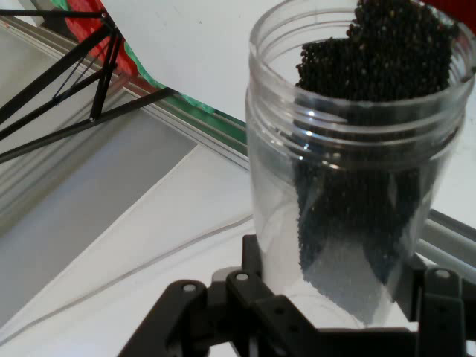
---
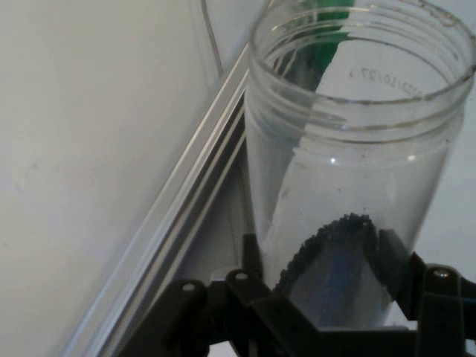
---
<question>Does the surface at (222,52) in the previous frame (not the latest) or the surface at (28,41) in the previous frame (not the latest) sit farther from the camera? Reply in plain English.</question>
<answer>Between the surface at (222,52) in the previous frame (not the latest) and the surface at (28,41) in the previous frame (not the latest), the object deeper in the scene is the surface at (28,41) in the previous frame (not the latest).</answer>
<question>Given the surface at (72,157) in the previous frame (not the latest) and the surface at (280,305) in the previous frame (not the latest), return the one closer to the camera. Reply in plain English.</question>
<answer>Between the surface at (72,157) in the previous frame (not the latest) and the surface at (280,305) in the previous frame (not the latest), the one more in the foreground is the surface at (280,305) in the previous frame (not the latest).</answer>
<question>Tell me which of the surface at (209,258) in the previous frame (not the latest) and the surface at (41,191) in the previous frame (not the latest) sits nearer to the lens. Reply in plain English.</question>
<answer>Depth-wise, of the surface at (209,258) in the previous frame (not the latest) and the surface at (41,191) in the previous frame (not the latest), the nearer is the surface at (209,258) in the previous frame (not the latest).</answer>
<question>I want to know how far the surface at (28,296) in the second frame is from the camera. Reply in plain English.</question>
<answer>Looking through the camera, the surface at (28,296) in the second frame is about 504 mm away.</answer>
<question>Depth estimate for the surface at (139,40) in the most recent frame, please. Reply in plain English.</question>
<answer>The distance from the camera to the surface at (139,40) in the most recent frame is 610 mm.</answer>
